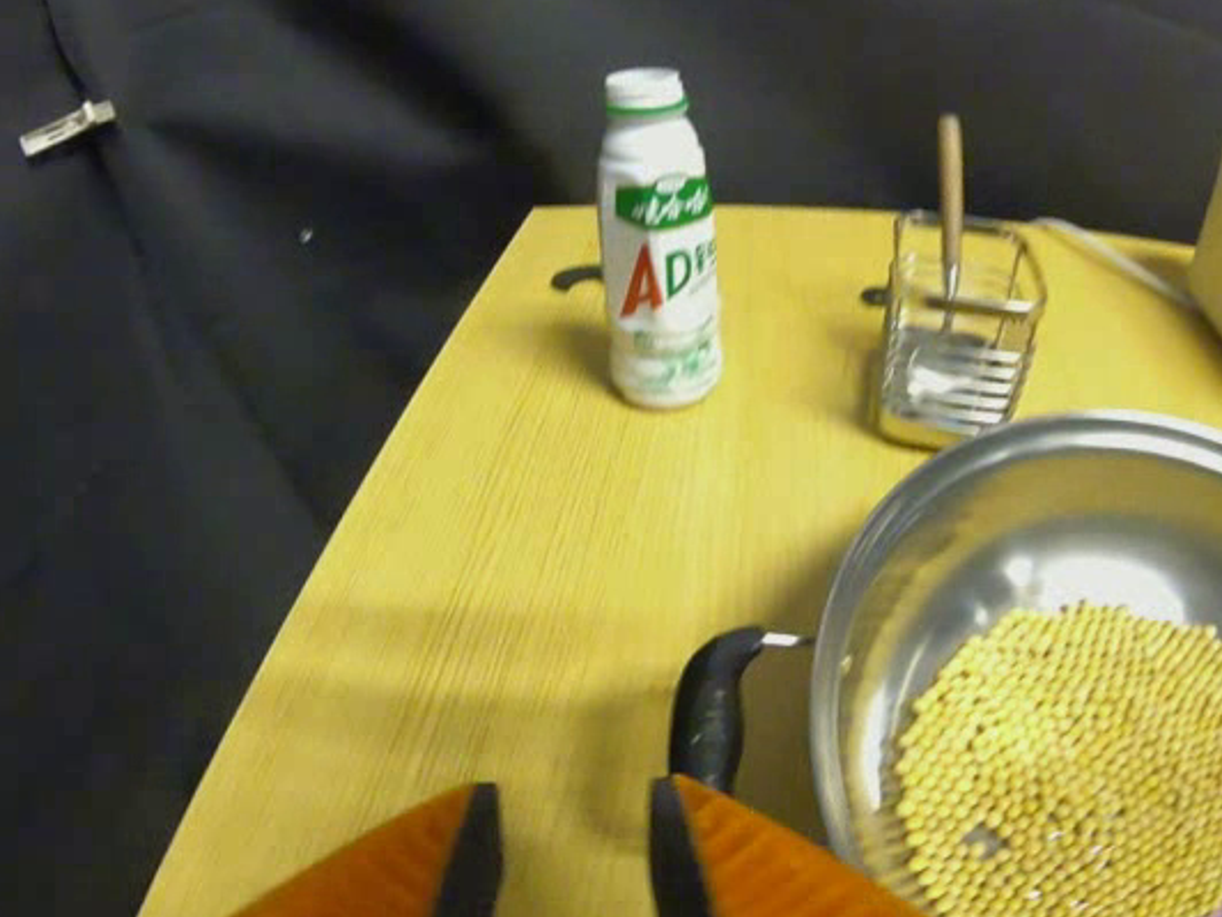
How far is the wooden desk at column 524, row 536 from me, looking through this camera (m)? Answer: 0.321 meters.
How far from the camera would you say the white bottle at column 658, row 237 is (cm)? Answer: About 31.8 centimeters.
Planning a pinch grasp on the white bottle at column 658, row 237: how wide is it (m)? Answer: 0.054 meters wide.
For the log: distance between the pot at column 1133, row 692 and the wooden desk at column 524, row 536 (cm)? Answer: roughly 27.6 centimeters
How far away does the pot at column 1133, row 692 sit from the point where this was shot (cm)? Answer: The depth is 21.6 centimeters.
